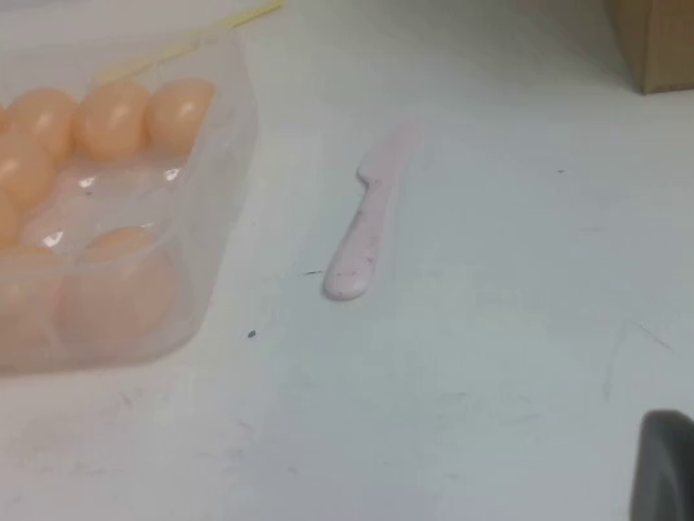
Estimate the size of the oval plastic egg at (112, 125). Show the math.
Real span ≈ 4.6 cm
Opposite edges: (112, 83), (112, 160)
Apparent span = 160 - 83 = 77 px
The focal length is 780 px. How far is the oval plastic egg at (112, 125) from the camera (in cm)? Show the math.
Distance from the camera = focal length × real span / apparent span = 780 × 4.6 / 77 = 46.6 cm
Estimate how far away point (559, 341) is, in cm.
33.1
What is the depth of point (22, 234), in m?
0.424
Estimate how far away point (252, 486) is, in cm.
29.1
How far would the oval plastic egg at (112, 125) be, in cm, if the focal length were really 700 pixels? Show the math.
Distance from the camera = focal length × real span / apparent span = 700 × 4.6 / 77 = 41.8 cm
